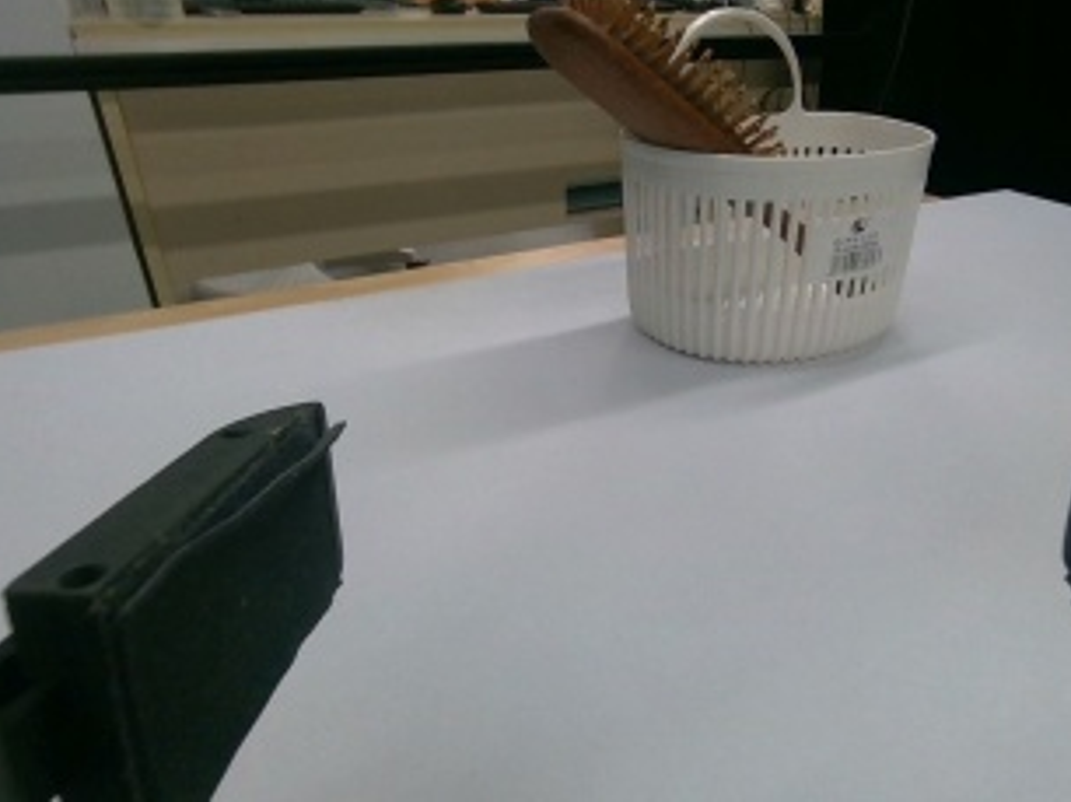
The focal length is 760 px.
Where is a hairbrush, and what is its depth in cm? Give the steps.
Position in the image: (677, 99)
Opposite edges: (561, 3), (741, 153)
Span in the image = √((741 - 561)² + (153 - 3)²) = 234 px
Actual span ≈ 9.7 cm
Depth = focal length · actual span / span in the image = 760 · 9.7 / 234 = 31.5 cm
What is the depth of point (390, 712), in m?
0.193
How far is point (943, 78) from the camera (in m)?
1.482
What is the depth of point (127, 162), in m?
1.231
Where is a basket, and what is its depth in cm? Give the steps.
Position in the image: (771, 236)
Opposite edges: (623, 161), (910, 225)
Span in the image = √((910 - 623)² + (225 - 161)²) = 294 px
Actual span ≈ 14.1 cm
Depth = focal length · actual span / span in the image = 760 · 14.1 / 294 = 36.4 cm
